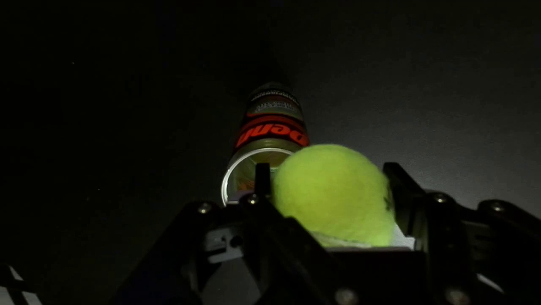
[request] what depth is the surface at 387,98 at
A rough figure will do. Reply in plain English.
[reply] It's about 42 centimeters away.
[request] Which is closer: the surface at 114,283, the surface at 524,135? Reply in plain English.
[reply] It's the surface at 524,135.
[request] how far past the surface at 387,44 is the surface at 199,145, depth-wise
A rough figure will do. Reply in plain English.
[reply] Looks like 7 centimeters.
[request] What's the distance to the surface at 467,101 from the camera position? A rough figure will do. Reply in plain English.
[reply] It's roughly 42 centimeters from the lens.
[request] Depth of the surface at 152,34 from the viewer? A rough figure will do. Reply in plain English.
[reply] That's 39 centimeters.
